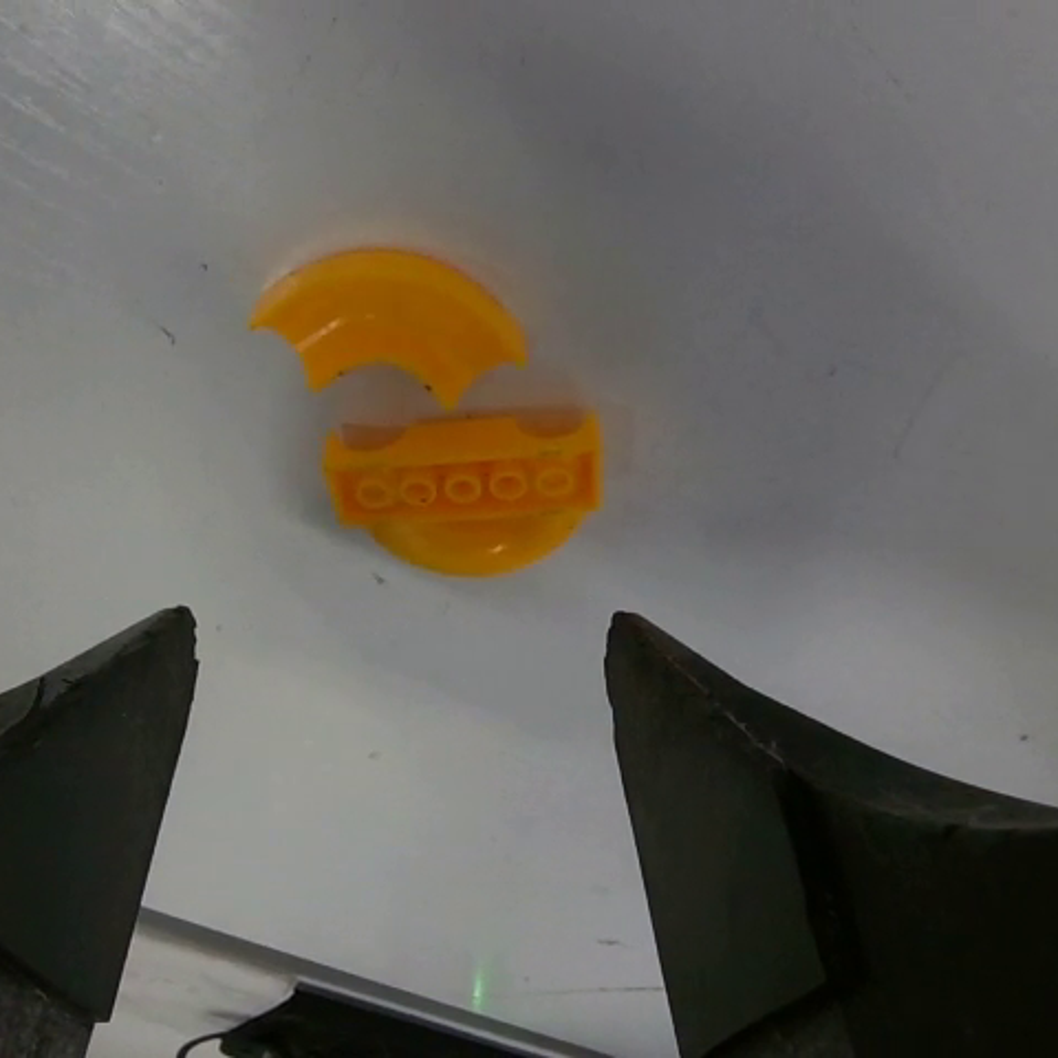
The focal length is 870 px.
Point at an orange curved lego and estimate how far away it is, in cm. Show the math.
Position in the image: (353, 309)
Opposite edges: (255, 306), (524, 342)
Size in the image = sqrt((524 - 255)**2 + (342 - 306)**2) = 271 px
True size ~ 4.4 cm
Distance = focal length * true size / size in the image = 870 * 4.4 / 271 = 14.1 cm
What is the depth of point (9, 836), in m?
0.086
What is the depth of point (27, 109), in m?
0.123
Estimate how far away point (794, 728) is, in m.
0.093
